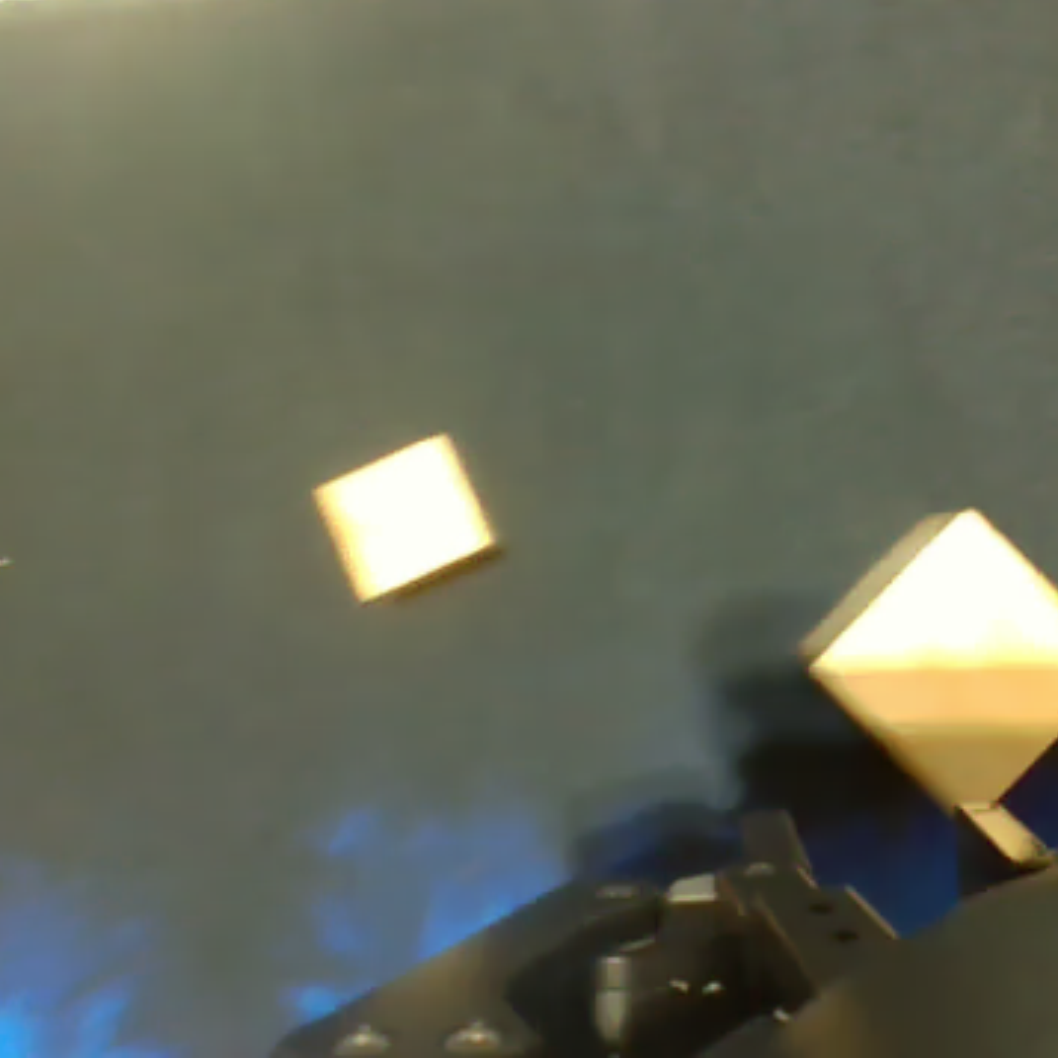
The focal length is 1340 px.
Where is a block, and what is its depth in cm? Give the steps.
Position in the image: (404, 514)
Opposite edges: (338, 549), (471, 490)
Size in pixels = √((471 − 338)² + (549 − 490)²) = 145 px
Real size ≈ 3.5 cm
Distance = focal length × real size / size in pixels = 1340 × 3.5 / 145 = 32.3 cm
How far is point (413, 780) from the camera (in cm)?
34.7
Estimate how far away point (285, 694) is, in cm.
34.8
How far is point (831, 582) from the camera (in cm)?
35.0
